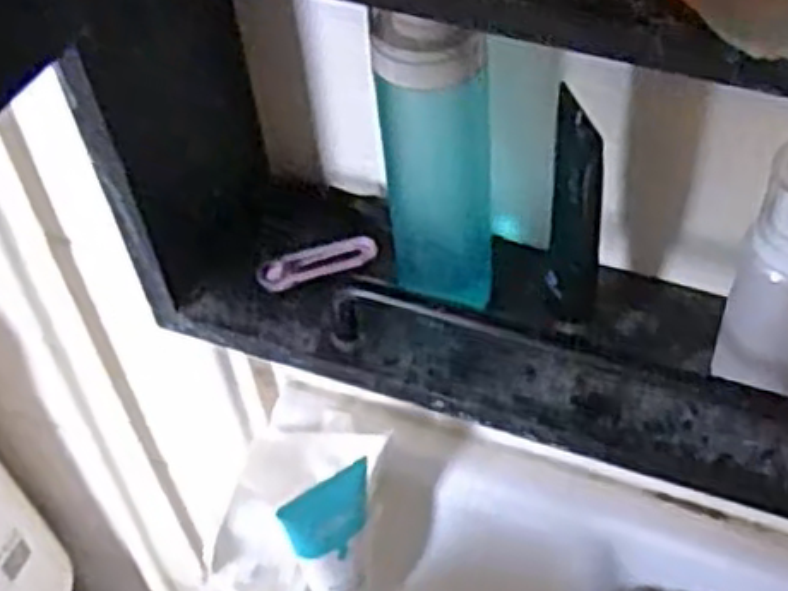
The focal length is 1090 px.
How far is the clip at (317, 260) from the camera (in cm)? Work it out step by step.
Edge pixels: (257, 281), (377, 243)
Physical span ≈ 6.3 cm
Span in pixels = sqrt((377 - 257)^2 + (281 - 243)^2) = 126 px
Distance from the camera = focal length * physical span / span in pixels = 1090 * 6.3 / 126 = 54.5 cm
